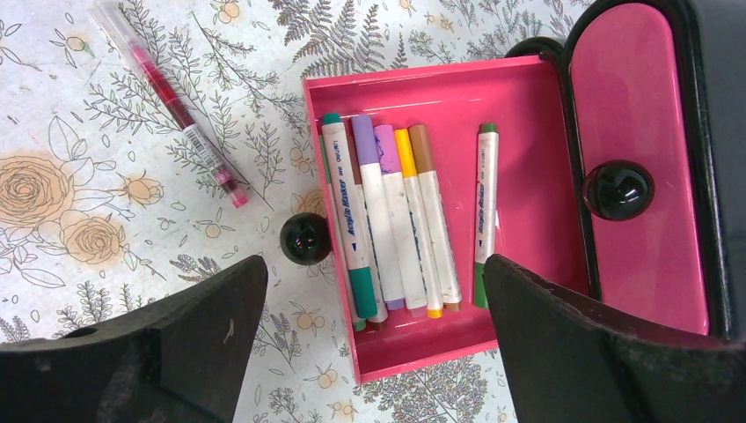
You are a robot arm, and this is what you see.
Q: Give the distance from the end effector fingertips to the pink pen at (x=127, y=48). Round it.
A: 8 in
